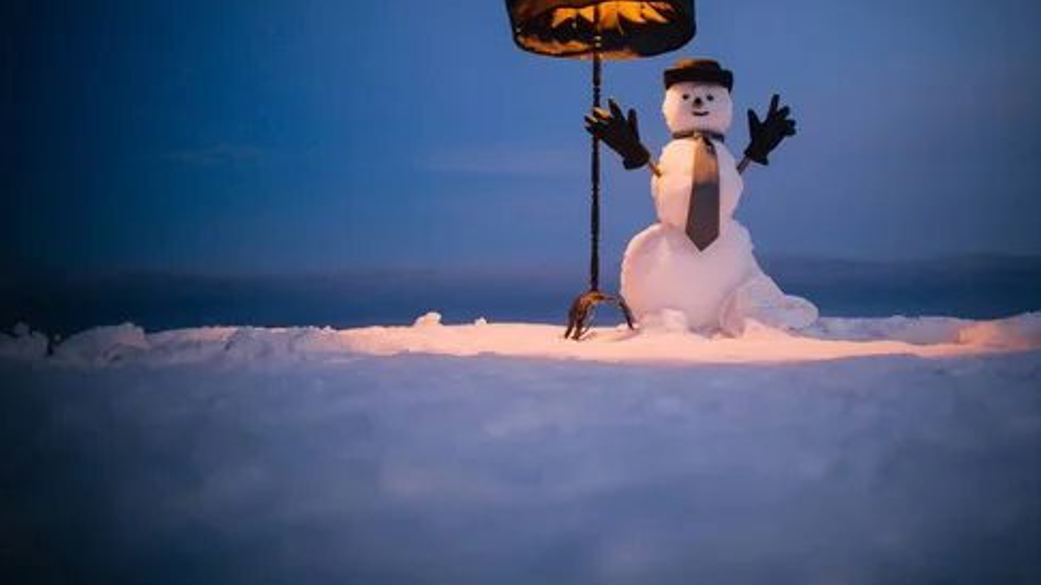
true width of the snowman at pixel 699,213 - 2.2 ft
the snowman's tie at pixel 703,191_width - 0.3 ft
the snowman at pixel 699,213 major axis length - 3.2 ft
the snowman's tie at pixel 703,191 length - 1.4 ft
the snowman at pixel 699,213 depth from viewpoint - 8.8 ft
